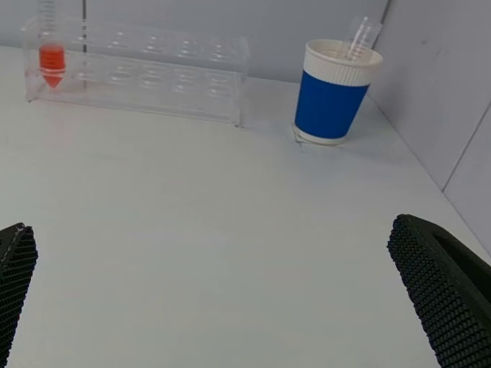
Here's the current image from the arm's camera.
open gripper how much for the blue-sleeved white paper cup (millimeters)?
63
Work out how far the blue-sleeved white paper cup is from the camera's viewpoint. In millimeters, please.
454
